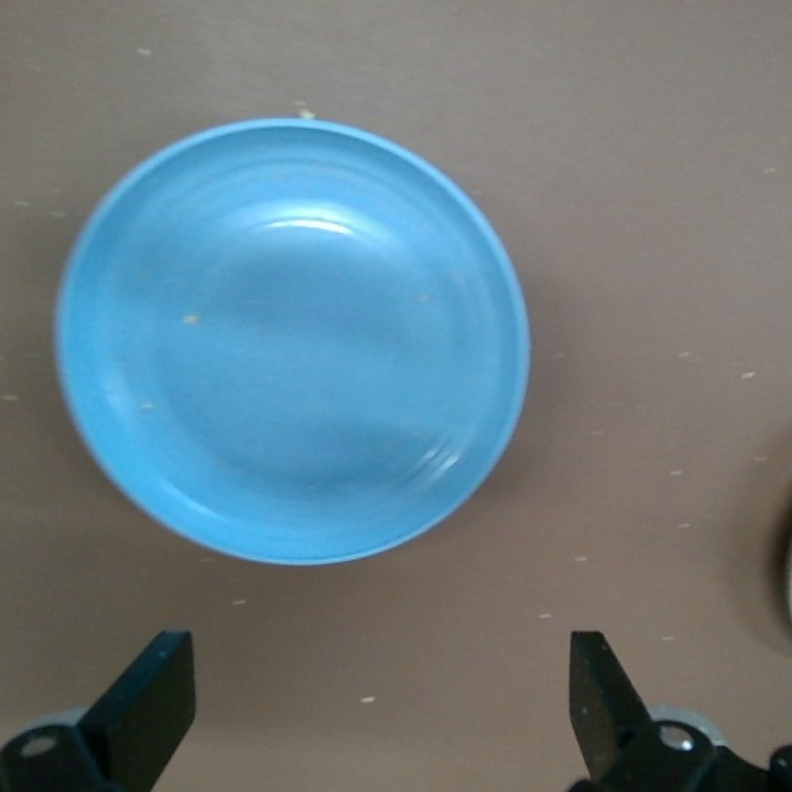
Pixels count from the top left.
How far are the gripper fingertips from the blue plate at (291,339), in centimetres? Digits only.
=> 16.5
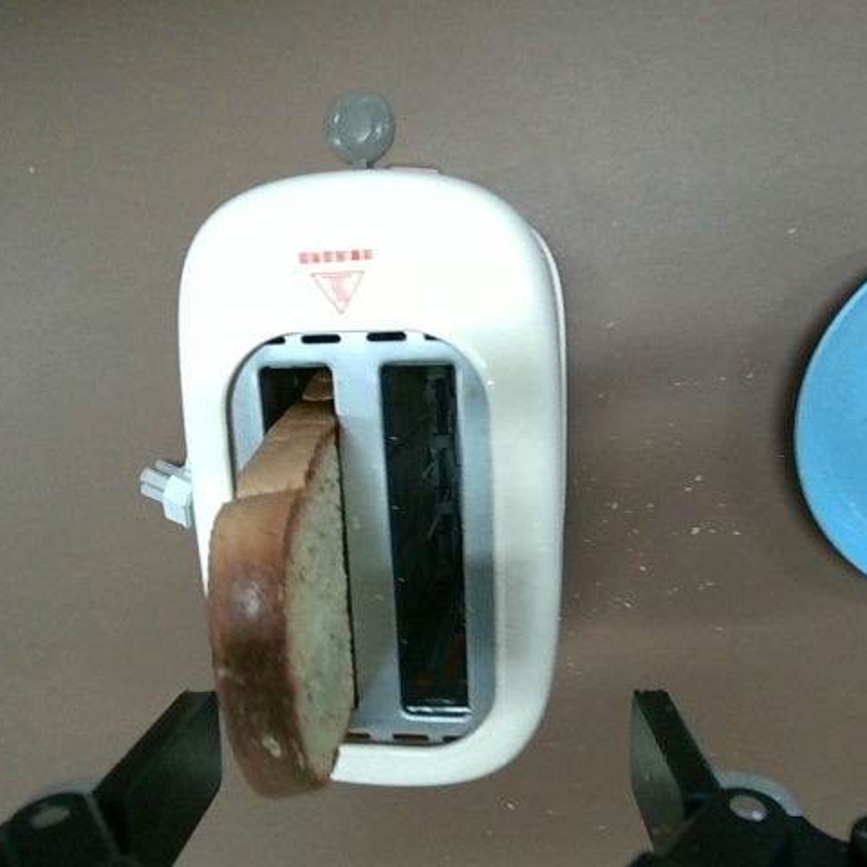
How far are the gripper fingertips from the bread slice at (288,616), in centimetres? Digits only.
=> 4.6
